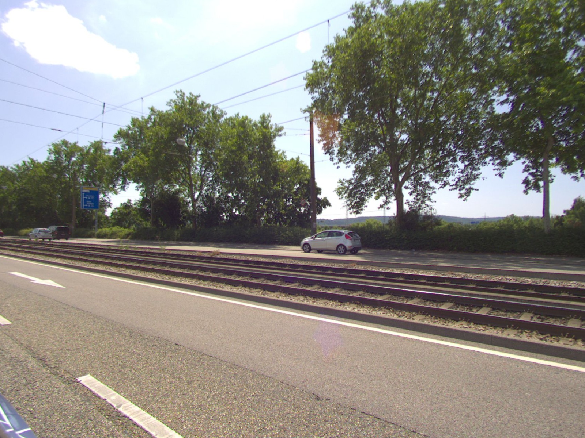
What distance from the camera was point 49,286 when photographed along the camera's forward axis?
9.23 metres

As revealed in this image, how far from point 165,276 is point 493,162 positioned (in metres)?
22.7

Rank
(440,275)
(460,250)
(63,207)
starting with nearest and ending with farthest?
(440,275) → (460,250) → (63,207)

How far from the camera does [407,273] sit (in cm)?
1202

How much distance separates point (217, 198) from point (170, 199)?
6.13 meters

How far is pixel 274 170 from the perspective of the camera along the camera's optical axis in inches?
1485

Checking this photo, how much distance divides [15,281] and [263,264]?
837 cm

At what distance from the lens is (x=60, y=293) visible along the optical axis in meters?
8.35

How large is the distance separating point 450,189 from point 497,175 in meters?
3.24

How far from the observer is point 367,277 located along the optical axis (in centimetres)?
1190

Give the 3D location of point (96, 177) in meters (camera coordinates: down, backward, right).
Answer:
(-6.99, -62.70, -34.19)

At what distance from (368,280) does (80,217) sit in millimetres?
75697

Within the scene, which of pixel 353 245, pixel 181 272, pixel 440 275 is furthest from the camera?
pixel 353 245

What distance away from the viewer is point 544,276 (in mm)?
10267

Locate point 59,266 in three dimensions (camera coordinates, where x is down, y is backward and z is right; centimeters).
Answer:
(185, -1417, -921)

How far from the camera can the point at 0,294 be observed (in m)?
8.12

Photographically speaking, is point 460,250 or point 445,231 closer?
point 460,250

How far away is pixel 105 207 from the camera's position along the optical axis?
67.7 metres

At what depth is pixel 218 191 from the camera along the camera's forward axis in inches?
1704

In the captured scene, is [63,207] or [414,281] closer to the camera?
[414,281]

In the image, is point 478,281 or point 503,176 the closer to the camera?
point 478,281

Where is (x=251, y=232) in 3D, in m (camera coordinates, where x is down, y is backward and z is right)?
(1.28, -35.47, -4.00)

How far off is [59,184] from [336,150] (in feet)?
181
